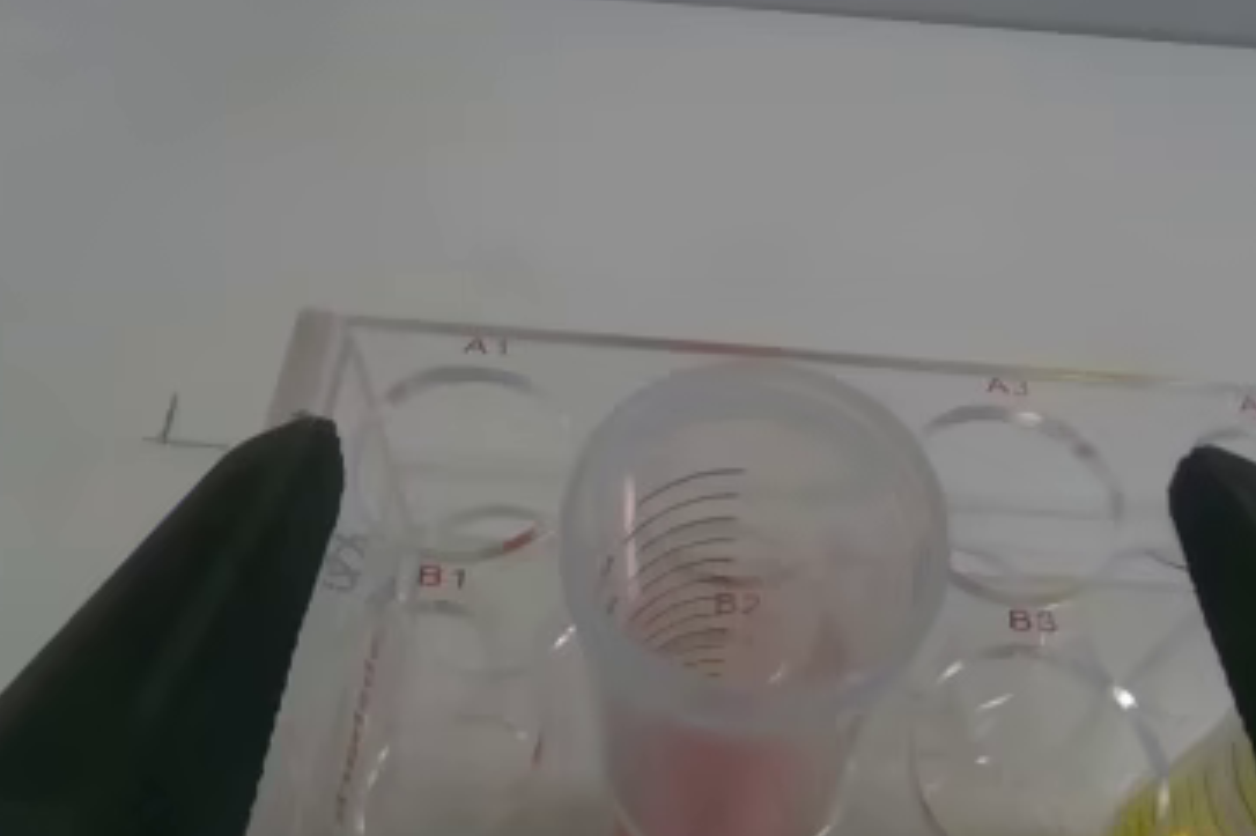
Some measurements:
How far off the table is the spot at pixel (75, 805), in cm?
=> 11.7 centimeters.
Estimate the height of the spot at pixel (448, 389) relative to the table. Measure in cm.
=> 0.0 centimeters.
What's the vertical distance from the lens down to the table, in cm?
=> 19.2 centimeters.
